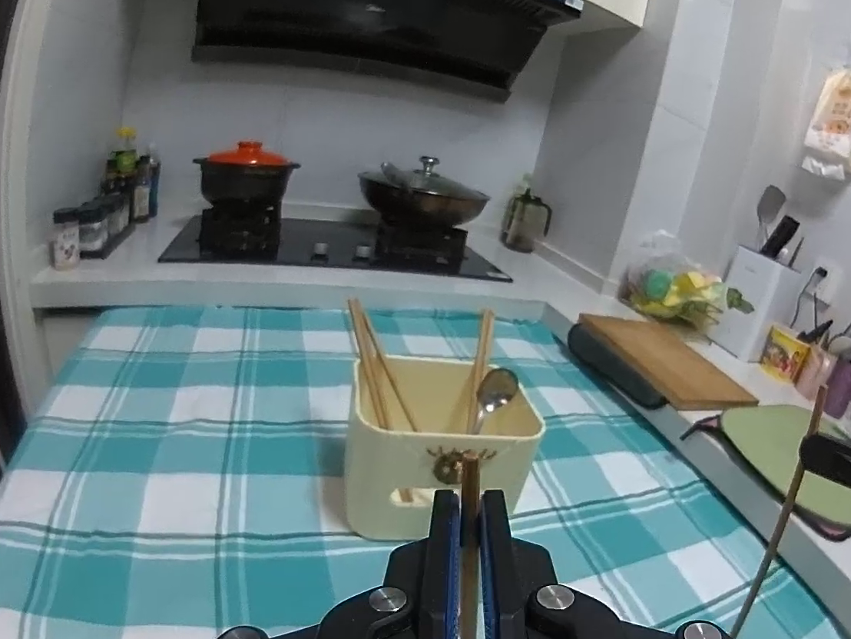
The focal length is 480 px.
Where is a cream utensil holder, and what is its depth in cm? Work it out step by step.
Location: (384, 463)
Edges: (345, 445), (534, 457)
Size in pixels = sqrt((534 - 345)^2 + (457 - 445)^2) = 189 px
Actual size ≈ 15.6 cm
Depth = focal length * actual size / size in pixels = 480 * 15.6 / 189 = 39.6 cm
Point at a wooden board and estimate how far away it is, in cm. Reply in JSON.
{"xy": [683, 376], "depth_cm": 70.2}
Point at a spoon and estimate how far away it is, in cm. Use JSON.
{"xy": [499, 386], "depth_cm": 45.8}
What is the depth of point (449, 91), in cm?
117.7
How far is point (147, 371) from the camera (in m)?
0.532
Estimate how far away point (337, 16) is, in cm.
84.0
